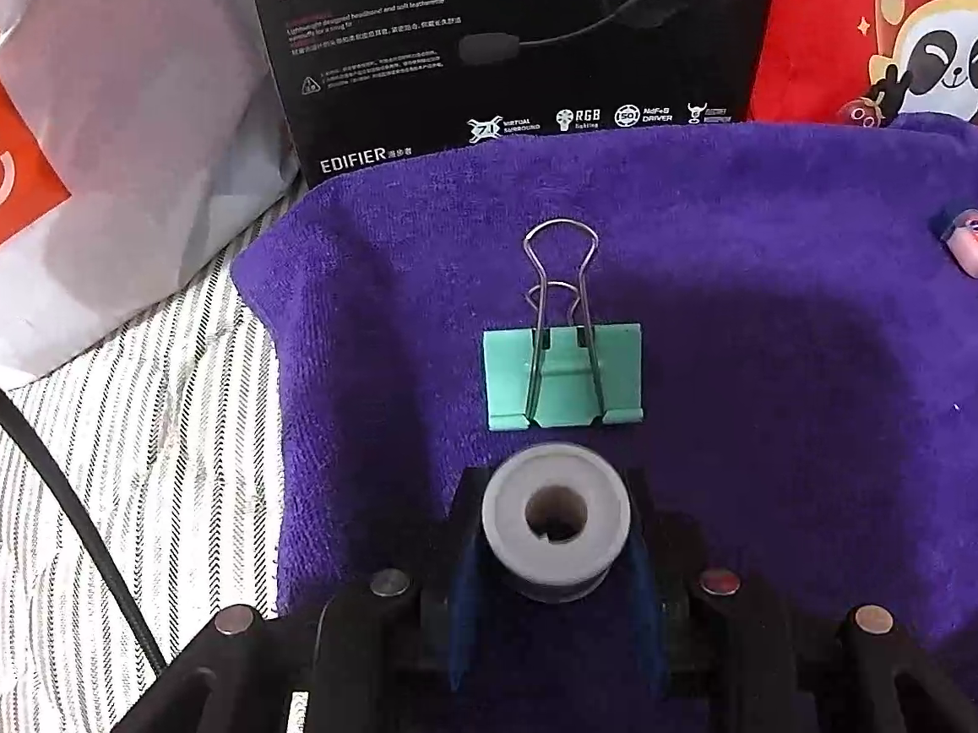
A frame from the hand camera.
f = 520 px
<question>To get the white tape roll sharp after focusing on the pink eraser, would the focus have to move closer in?</question>
<answer>Yes</answer>
<question>Suppose the pink eraser and the white tape roll trade spots. Would the pink eraser then be the one farther right in the image?</question>
<answer>No</answer>
<question>Panning which way, right or left, would bring the purple towel at (853, 423) through the centre of the view before it exits?</question>
<answer>Right</answer>
<question>Would it be correct to say the white tape roll sits farther from the lens than the pink eraser?</question>
<answer>No</answer>
<question>Once the picture is given a quarter turn to the right, is the white tape roll positioned lower or higher than the pink eraser?</question>
<answer>Higher</answer>
<question>Would someone who claims the purple towel at (853, 423) lies left of the image centre be mistaken?</question>
<answer>Yes</answer>
